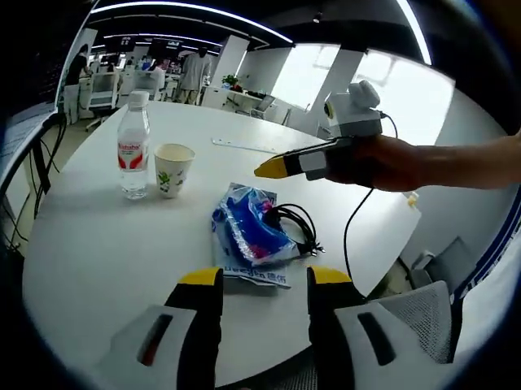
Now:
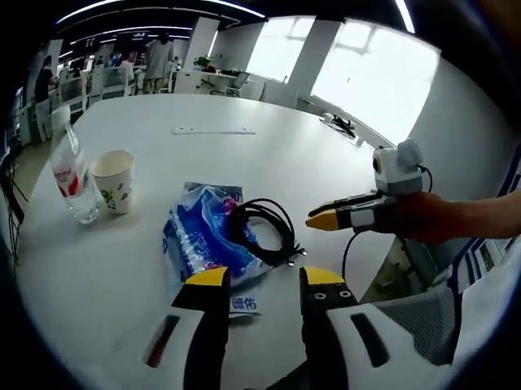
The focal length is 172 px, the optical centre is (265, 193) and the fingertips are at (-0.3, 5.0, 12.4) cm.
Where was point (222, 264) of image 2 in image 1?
[263, 245]
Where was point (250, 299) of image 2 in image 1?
[281, 276]
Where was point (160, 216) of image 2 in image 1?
[207, 205]
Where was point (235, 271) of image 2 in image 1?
[272, 251]
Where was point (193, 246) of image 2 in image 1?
[240, 230]
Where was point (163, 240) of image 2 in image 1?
[211, 222]
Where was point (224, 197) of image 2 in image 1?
[263, 198]
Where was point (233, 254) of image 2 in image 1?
[273, 238]
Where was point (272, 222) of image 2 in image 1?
[298, 223]
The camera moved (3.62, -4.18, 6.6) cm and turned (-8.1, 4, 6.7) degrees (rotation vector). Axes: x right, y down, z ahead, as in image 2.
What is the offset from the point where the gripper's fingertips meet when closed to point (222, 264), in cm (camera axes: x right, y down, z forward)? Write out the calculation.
Match in image 1: (263, 245)
Lens distortion: too large to triangulate
Estimated depth ≈ 18.3 cm
Right of the camera ≈ -5.0 cm
Down from the camera ≈ 8.2 cm
From the fingertips = (right, down, depth) - fingertips = (-5.0, 8.2, 18.3) - (-0.3, 5.0, 12.4) = (-4.7, 3.2, 5.9) cm
Between the fingers? no
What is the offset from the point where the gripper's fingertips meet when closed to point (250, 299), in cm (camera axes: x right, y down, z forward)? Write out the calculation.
Match in image 1: (281, 276)
Lens distortion: too large to triangulate
Estimated depth ≈ 17.5 cm
Right of the camera ≈ -1.8 cm
Down from the camera ≈ 12.5 cm
From the fingertips = (right, down, depth) - fingertips = (-1.8, 12.5, 17.5) - (-0.3, 5.0, 12.4) = (-1.5, 7.5, 5.1) cm
Between the fingers? no
